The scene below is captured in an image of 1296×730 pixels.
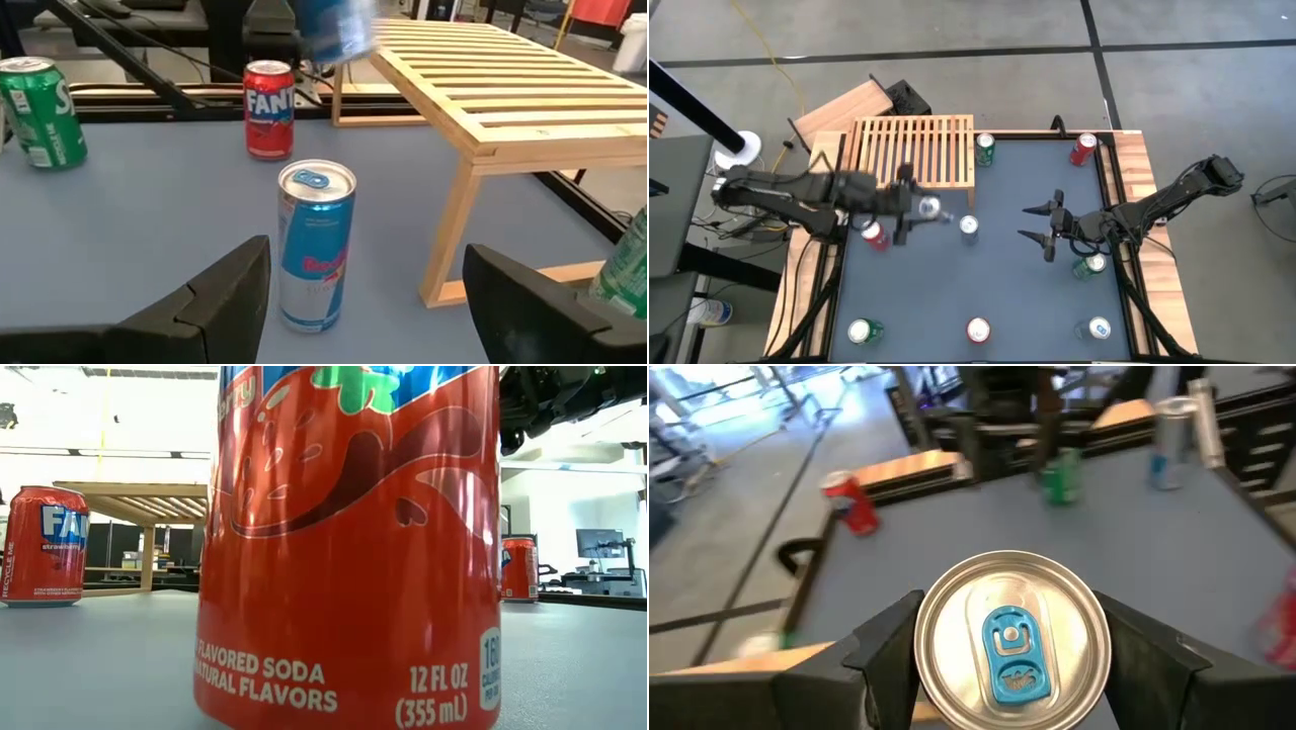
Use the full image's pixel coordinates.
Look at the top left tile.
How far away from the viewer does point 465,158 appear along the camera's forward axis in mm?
266

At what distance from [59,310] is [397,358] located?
27.3 centimetres

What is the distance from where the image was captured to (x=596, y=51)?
3.902m

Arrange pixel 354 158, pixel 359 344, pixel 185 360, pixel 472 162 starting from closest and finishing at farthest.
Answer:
pixel 185 360
pixel 472 162
pixel 359 344
pixel 354 158

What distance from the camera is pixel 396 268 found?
37.8 centimetres

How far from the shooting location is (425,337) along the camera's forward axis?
0.311 meters

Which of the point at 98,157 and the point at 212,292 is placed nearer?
the point at 212,292

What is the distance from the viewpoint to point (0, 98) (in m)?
0.429

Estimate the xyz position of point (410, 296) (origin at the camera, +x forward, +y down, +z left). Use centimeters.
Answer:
(34.7, 10.6, -8.0)

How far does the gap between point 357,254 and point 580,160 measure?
21.4 centimetres

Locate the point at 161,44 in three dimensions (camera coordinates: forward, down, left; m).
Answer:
(0.919, -0.322, 0.379)

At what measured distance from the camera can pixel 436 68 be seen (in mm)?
380

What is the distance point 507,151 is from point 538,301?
20.7 centimetres

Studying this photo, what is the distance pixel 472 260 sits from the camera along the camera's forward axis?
10.0 centimetres

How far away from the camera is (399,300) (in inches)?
13.48

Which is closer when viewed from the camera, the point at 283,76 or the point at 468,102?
the point at 468,102

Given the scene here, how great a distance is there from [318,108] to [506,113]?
403 millimetres
